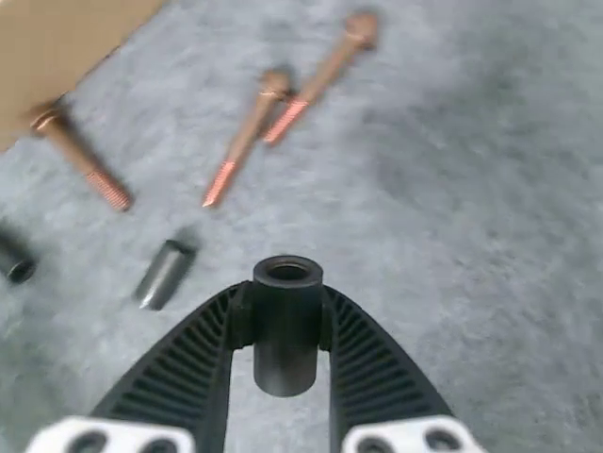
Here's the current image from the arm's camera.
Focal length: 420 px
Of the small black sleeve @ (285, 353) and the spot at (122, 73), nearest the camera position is the small black sleeve @ (285, 353).
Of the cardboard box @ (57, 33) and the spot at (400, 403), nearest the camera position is the spot at (400, 403).
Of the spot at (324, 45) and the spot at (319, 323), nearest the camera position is the spot at (319, 323).
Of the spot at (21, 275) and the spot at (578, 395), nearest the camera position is the spot at (578, 395).
